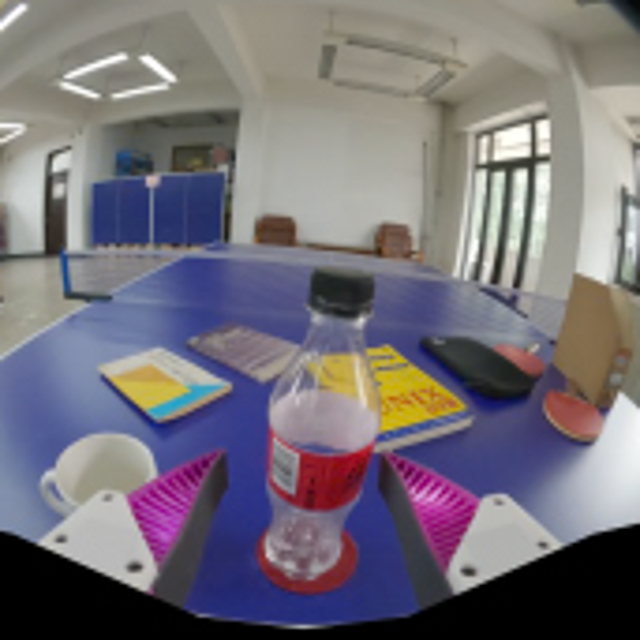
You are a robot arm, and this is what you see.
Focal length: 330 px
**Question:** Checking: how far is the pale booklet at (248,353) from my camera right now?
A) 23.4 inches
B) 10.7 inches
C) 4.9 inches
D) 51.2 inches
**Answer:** A)

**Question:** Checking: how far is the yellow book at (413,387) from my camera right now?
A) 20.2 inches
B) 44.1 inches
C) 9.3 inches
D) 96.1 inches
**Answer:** A)

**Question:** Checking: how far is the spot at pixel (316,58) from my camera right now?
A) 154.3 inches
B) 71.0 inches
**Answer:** A)

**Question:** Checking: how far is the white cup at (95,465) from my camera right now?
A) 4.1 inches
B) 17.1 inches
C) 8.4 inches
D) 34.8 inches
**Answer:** C)

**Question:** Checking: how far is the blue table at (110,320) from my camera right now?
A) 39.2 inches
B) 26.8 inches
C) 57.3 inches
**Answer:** B)

